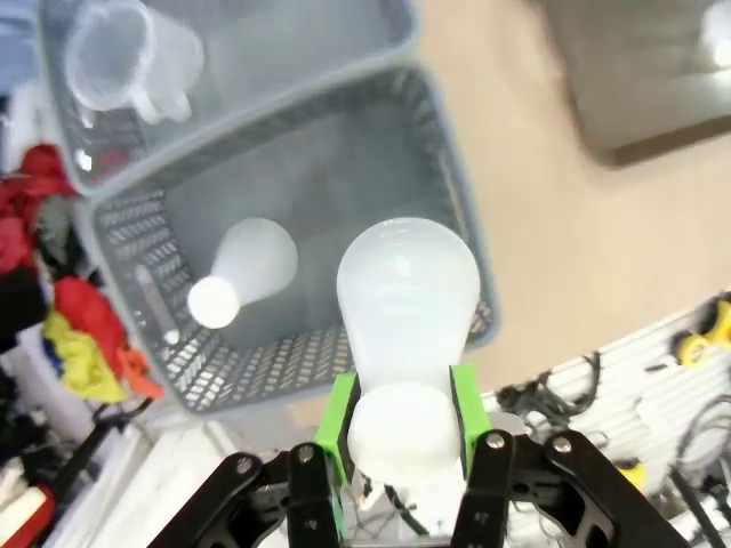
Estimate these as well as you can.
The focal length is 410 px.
Q1. How far off is the flask at (408,285) from whoever took this picture in millimeters? Return JSON.
A1. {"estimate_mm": 186}

Q2. I'd like the distance from the camera to the point at (123,444). In millimeters, please. Return JSON.
A2. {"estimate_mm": 1543}

Q3. What's the difference between how far the point at (561,204) is and how far the point at (89,24) is from the camera in millimeters? Return JSON.
A3. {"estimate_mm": 154}

Q4. How much distance lies between the point at (671,128) and the point at (514,242), point to point in millimeters? Return JSON.
A4. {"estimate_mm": 239}

Q5. Pick the farther one: the point at (427,348) or the point at (671,128). Return JSON.
A5. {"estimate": "point at (671,128)"}

